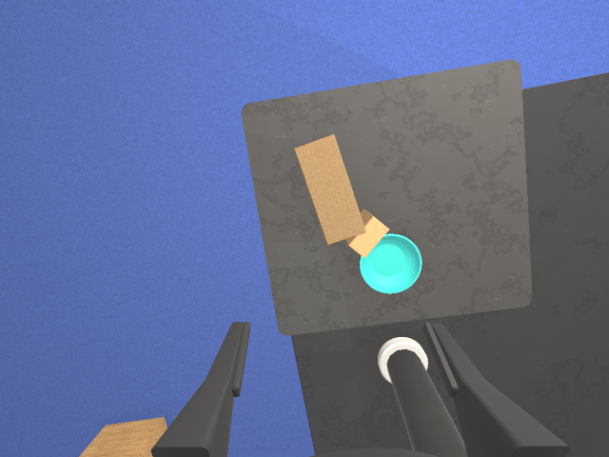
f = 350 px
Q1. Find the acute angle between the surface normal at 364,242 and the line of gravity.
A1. 0°

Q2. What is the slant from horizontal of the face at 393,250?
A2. 1°

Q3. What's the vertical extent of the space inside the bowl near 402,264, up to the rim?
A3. 1.0 inches

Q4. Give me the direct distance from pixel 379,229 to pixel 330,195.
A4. 4.3 inches

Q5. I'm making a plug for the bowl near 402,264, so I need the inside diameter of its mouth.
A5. 4.0 inches

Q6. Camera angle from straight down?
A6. 10°

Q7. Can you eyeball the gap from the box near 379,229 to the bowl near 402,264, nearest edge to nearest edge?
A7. 0.4 inches

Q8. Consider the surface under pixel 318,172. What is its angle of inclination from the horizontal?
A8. 0°

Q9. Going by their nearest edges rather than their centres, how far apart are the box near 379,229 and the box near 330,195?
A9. 0.2 inches

